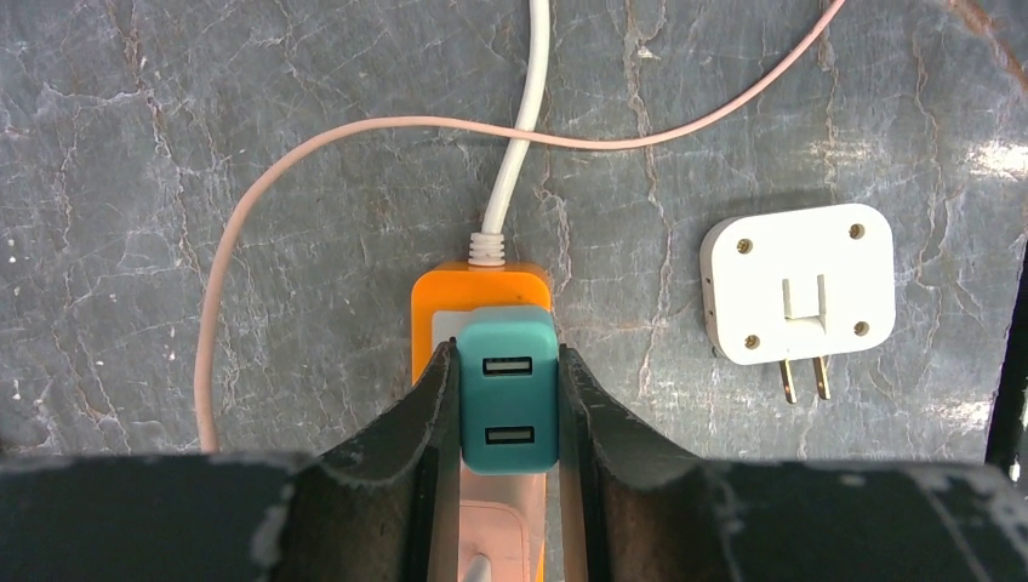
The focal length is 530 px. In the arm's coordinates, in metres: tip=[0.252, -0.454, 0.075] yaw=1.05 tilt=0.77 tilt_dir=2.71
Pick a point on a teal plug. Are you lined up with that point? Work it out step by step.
Teal plug: at (508, 336)
Going straight down, the gripper lands at: (515, 357)
Error right in the image ≈ -0.001 m
Error up in the image ≈ 0.009 m
Image right, in the arm's axes = (cos(yaw), sin(yaw)) = (cos(1.05), sin(1.05)) = (0.498, 0.867)
Image up, in the arm's axes = (-sin(yaw), cos(yaw)) = (-0.867, 0.498)
Move = error right × image right + error up × image up = -0.001 × (0.498, 0.867) + 0.009 × (-0.867, 0.498) = (-0.008, 0.004) m
Target = tip + move = (0.252, -0.454) + (-0.008, 0.004) = (0.244, -0.450) m
Distance to move = √((-0.008)² + 0.004²) = 0.009 m
Lined up (within 0.02 m)? 0.009 < 0.02, so yes
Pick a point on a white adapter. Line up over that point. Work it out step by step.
White adapter: at (794, 266)
Going straight down, the gripper lands at: (515, 357)
Error right in the image ≈ 0.096 m
Error up in the image ≈ 0.023 m
Image right, in the arm's axes = (cos(yaw), sin(yaw)) = (cos(1.05), sin(1.05)) = (0.498, 0.867)
Image up, in the arm's axes = (-sin(yaw), cos(yaw)) = (-0.867, 0.498)
Move = error right × image right + error up × image up = 0.096 × (0.498, 0.867) + 0.023 × (-0.867, 0.498) = (0.028, 0.095) m
Target = tip + move = (0.252, -0.454) + (0.028, 0.095) = (0.280, -0.359) m
Distance to move = √(0.028² + 0.095²) = 0.099 m
Already lined up (within 0.02 m)? 0.099 ≥ 0.02, so no
